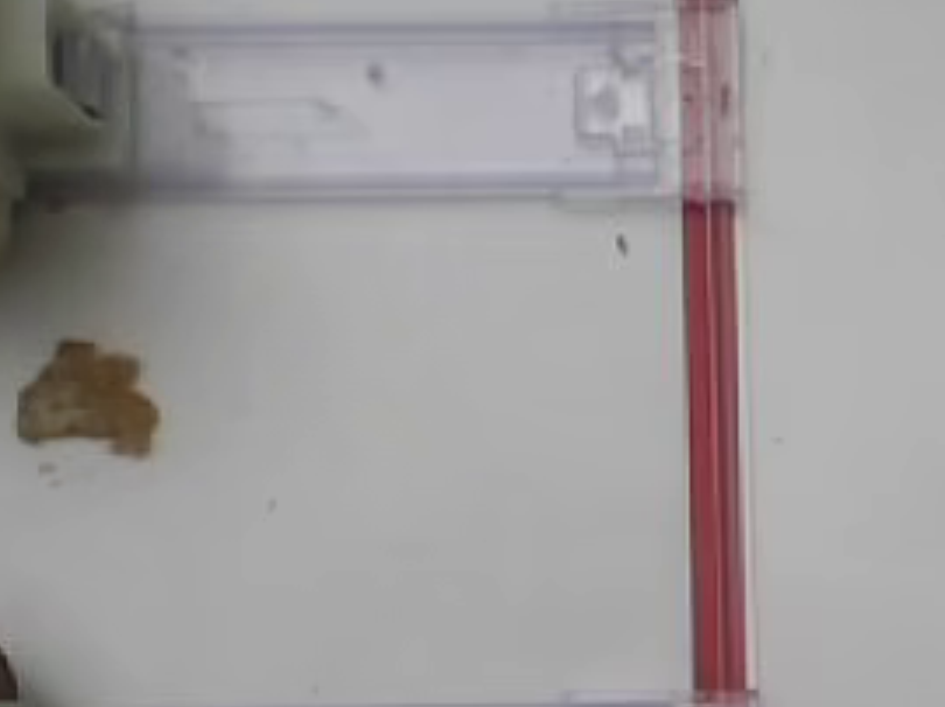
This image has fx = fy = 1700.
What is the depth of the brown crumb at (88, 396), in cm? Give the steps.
Physical span ≈ 2.4 cm
Edge pixels: (28, 388), (156, 405)
Span in the image = sqrt((156 - 28)^2 + (405 - 388)^2) = 129 px
Depth = focal length * physical span / span in the image = 1700 * 2.4 / 129 = 31.6 cm
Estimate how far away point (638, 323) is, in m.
0.329
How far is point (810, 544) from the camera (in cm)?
32.8
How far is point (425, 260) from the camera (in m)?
0.329
